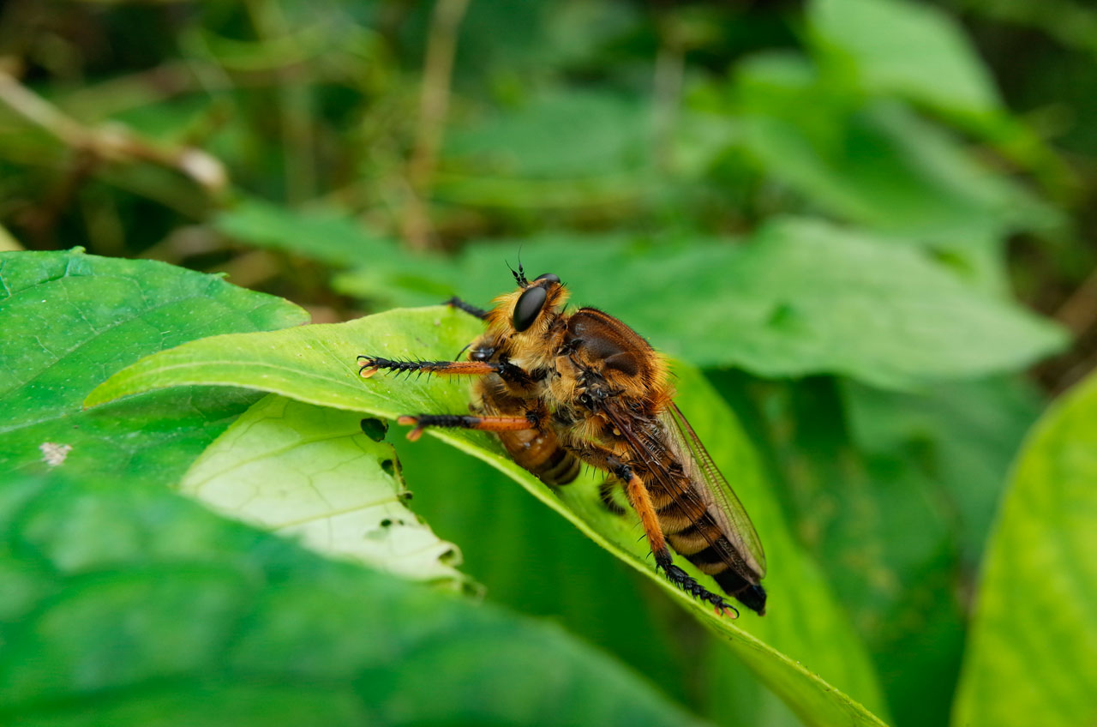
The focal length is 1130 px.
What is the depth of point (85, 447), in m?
0.051
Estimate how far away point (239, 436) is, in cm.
5.1
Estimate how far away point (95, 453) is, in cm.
5.0
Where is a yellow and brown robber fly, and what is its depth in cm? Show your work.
Pixel: (602, 426)
Edges: (451, 301), (764, 574)
Size in the image = √((764 − 451)² + (574 − 301)²) = 415 px
True size ≈ 2.7 cm
Distance from the camera = focal length × true size ÷ size in the image = 1130 × 2.7 ÷ 415 = 7.4 cm
